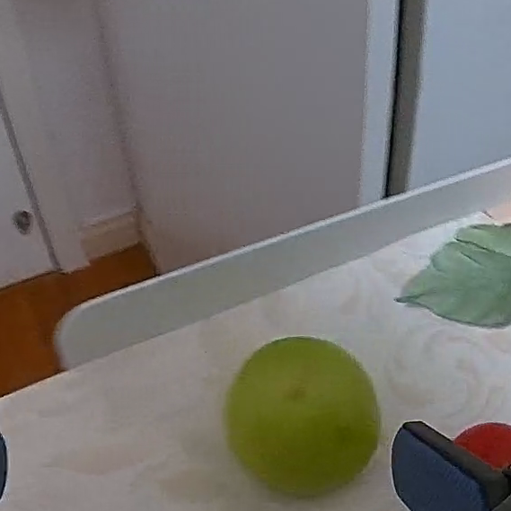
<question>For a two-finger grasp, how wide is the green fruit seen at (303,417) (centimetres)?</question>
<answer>approx. 5.3 cm</answer>
